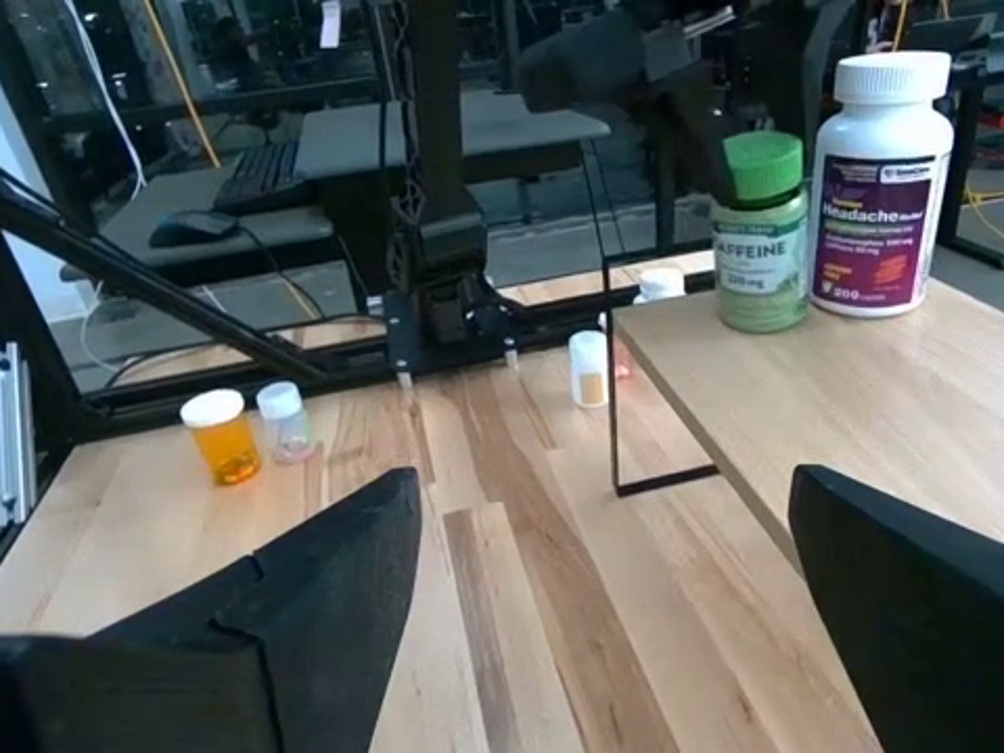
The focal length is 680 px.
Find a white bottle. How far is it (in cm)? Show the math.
Pixel: (883, 143)
Endpoints: (872, 316), (890, 53)
Span in pixels = sqrt((890 - 872)^2 + (316 - 53)^2) = 264 px
Real span ≈ 13.4 cm
Depth = focal length * real span / span in pixels = 680 * 13.4 / 264 = 34.5 cm
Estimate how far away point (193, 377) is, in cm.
69.4
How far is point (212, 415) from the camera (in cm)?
53.2
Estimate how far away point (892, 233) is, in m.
0.353
